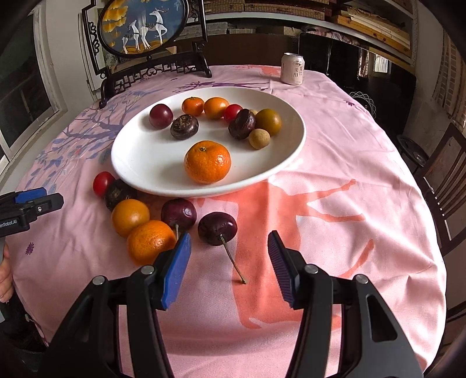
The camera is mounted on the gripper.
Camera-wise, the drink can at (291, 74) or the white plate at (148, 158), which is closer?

the white plate

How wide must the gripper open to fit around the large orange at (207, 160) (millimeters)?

44 millimeters

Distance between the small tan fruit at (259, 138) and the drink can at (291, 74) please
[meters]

0.344 meters

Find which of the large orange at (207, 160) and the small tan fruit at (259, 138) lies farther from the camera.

the small tan fruit

